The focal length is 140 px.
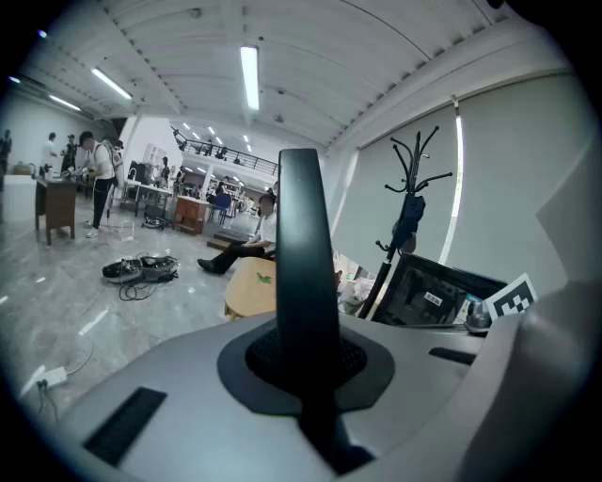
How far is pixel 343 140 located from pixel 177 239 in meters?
3.739

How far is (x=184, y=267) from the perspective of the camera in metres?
1.607

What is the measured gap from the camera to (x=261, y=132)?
2.762m

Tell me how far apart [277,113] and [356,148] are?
66.54 inches

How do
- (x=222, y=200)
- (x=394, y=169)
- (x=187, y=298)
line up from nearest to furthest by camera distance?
(x=187, y=298)
(x=394, y=169)
(x=222, y=200)

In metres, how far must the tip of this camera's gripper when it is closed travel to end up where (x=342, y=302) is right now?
1.429

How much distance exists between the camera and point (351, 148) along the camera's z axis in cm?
226.6

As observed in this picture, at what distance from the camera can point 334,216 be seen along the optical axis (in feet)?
7.954

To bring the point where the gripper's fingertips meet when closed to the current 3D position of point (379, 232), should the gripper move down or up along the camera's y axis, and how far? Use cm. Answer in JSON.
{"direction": "up", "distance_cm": 12.8}

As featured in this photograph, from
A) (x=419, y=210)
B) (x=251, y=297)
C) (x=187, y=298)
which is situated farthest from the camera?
(x=187, y=298)

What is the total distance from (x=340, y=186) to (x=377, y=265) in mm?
1530

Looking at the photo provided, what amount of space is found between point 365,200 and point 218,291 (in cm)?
219.9

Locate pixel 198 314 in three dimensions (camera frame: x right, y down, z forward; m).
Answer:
(-0.921, 0.695, 1.051)

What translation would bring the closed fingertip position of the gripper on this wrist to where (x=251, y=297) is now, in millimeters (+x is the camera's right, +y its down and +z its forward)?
(-332, 351, 797)

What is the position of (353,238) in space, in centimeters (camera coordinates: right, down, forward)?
(74.2, -0.1, 189.1)

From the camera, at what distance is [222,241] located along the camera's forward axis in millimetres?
2835

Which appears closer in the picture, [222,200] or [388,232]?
[388,232]

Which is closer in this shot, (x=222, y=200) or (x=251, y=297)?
(x=251, y=297)

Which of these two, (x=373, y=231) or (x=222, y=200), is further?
(x=222, y=200)

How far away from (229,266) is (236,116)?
10.915 ft

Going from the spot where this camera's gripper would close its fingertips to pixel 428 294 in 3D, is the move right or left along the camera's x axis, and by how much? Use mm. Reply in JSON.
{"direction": "right", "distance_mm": 414}

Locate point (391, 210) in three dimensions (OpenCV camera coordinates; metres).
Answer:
(1.000, -0.306, 1.372)

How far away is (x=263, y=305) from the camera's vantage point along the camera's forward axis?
86.9 centimetres

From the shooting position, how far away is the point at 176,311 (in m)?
0.961

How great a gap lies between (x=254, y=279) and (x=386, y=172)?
1941mm

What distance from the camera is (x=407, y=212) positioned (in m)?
0.570

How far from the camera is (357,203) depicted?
6.525 ft
